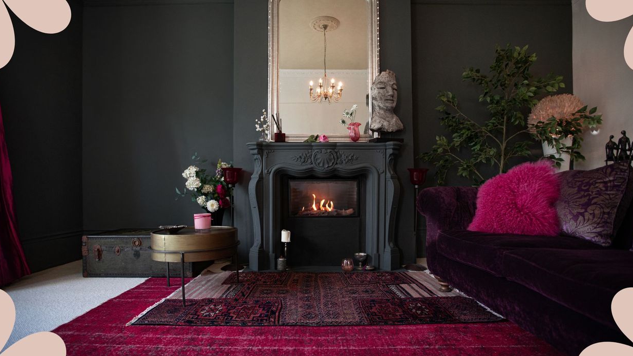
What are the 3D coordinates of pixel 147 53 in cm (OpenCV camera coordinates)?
(-190, -141, 382)

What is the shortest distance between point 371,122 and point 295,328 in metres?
2.15

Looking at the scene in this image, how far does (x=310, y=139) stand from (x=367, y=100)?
75 cm

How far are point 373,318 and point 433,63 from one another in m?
2.93

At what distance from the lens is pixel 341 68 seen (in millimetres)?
3505

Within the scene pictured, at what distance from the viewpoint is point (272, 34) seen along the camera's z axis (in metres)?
3.45

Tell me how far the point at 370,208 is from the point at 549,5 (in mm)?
3139

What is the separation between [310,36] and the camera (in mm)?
3499

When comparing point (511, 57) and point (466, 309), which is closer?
point (466, 309)

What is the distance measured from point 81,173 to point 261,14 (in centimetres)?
264

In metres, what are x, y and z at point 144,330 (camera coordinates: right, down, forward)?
(-0.92, 0.82, 1.82)

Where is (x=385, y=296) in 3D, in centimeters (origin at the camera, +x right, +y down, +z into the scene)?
(48, 83, 235)

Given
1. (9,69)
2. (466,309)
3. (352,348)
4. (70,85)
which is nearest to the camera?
(352,348)

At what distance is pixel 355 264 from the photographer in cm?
333

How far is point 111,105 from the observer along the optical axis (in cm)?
382

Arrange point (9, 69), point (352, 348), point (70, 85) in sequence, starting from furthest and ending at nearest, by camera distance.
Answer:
point (70, 85) > point (9, 69) > point (352, 348)

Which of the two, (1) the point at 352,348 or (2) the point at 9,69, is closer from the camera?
(1) the point at 352,348

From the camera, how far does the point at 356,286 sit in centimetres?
261

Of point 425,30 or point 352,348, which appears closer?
point 352,348

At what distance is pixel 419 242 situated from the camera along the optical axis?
3704 mm

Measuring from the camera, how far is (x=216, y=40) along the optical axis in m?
3.82

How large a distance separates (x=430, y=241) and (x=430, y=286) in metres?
0.46

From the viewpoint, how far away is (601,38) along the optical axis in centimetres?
340
